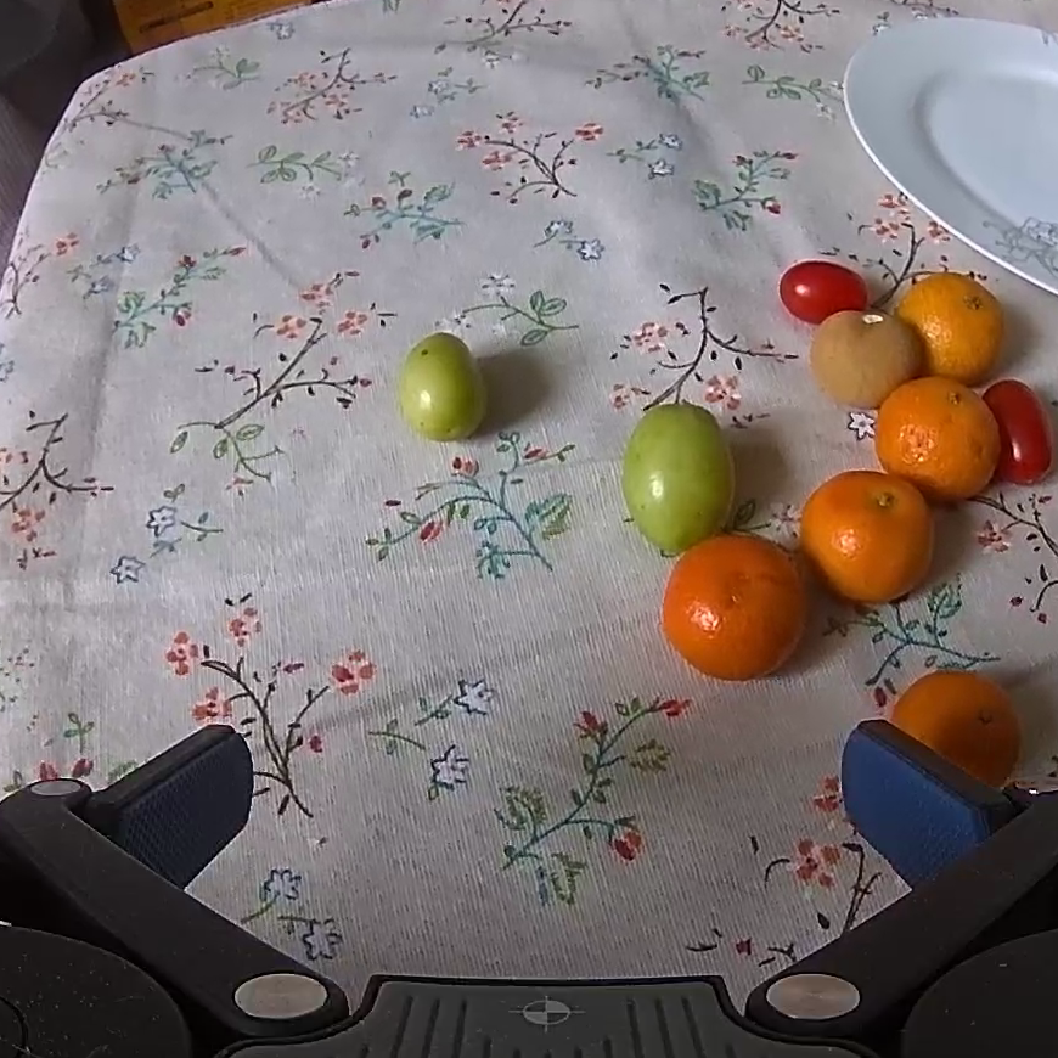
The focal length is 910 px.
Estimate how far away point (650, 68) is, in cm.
34.4
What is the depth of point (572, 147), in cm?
31.2
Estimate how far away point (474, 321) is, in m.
0.271
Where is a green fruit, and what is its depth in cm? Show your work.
Location: (679, 477)
Endpoints: (623, 478), (733, 478)
Apparent size = 733 - 623 = 110 px
Actual size ≈ 2.6 cm
Depth = focal length × actual size / apparent size = 910 × 2.6 / 110 = 21.5 cm
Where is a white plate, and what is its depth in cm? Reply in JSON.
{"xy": [1044, 147], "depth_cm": 30.9}
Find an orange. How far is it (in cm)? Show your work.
Location: (732, 603)
Endpoints: (733, 534), (733, 680)
Apparent size = 680 - 534 = 146 px
Actual size ≈ 3.2 cm
Depth = focal length × actual size / apparent size = 910 × 3.2 / 146 = 19.9 cm
